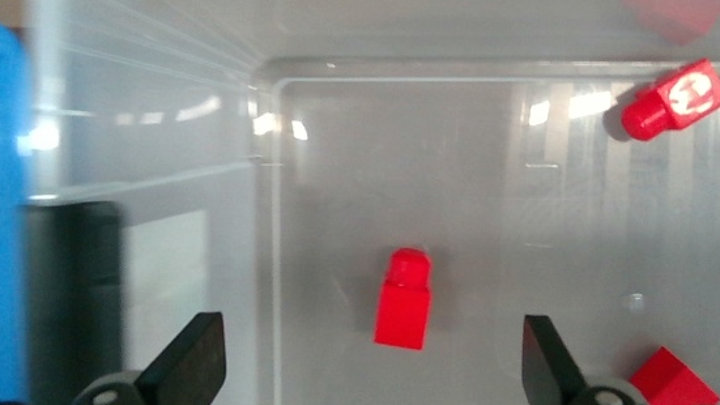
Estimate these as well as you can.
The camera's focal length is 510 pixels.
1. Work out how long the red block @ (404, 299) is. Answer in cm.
About 6.1 cm, I think.
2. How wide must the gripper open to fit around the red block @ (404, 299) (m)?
Maybe 0.032 m.
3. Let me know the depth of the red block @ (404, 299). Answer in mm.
I'd estimate 309 mm.
